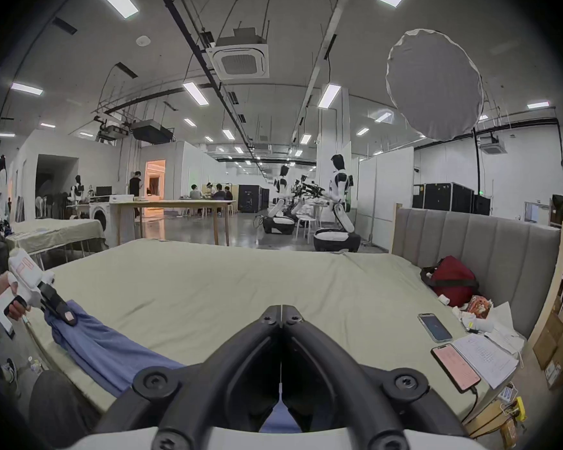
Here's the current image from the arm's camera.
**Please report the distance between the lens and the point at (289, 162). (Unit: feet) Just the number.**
25.7

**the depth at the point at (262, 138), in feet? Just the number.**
27.5

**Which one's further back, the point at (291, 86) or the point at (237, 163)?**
point at (237, 163)

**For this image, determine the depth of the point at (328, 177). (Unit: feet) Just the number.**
19.2

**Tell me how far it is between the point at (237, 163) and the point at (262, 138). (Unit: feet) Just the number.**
6.3

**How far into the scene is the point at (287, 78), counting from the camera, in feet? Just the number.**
16.0

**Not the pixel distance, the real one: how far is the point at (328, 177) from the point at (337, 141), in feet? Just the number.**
4.4

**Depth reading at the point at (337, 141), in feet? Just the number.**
18.6

